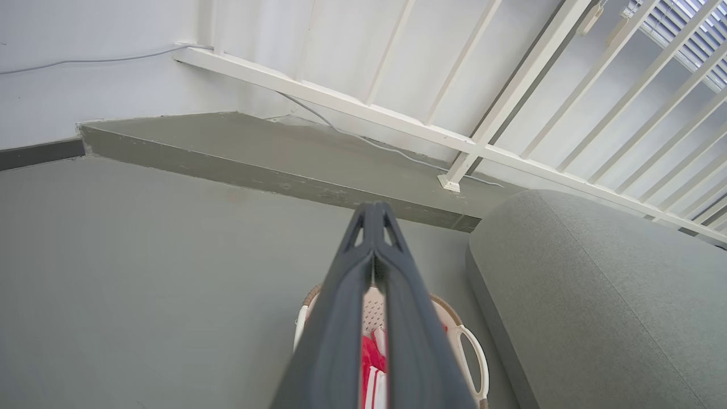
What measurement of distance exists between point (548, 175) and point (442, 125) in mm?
411

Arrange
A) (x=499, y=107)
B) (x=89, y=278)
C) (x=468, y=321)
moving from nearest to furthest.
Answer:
(x=89, y=278)
(x=468, y=321)
(x=499, y=107)

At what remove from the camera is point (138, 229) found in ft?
1.678

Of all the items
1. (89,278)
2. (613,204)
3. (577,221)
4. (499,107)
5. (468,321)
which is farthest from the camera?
(613,204)

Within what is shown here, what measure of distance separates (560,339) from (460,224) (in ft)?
1.541

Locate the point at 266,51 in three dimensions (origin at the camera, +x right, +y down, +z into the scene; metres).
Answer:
(-0.264, -0.400, 0.754)

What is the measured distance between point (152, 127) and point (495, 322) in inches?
34.33

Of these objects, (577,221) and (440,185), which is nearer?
(577,221)

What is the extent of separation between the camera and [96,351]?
0.362 meters

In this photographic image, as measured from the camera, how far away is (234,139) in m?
0.705

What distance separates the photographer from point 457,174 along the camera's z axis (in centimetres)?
91.8

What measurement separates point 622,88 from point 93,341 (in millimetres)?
1438

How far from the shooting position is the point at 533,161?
0.941m

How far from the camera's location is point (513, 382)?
51.5cm

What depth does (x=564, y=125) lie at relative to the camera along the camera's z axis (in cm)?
93.1

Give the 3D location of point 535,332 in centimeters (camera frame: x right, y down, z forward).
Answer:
(30.4, 23.8, 47.4)

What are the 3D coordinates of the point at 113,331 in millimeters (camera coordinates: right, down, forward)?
(-364, 197, 387)

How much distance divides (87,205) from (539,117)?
50.45 inches

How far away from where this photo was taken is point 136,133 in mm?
589

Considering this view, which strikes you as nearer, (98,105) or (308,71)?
(98,105)

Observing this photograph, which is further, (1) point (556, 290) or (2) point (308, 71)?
(2) point (308, 71)

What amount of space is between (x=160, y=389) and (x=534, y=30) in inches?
49.33

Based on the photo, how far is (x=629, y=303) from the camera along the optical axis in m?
0.389
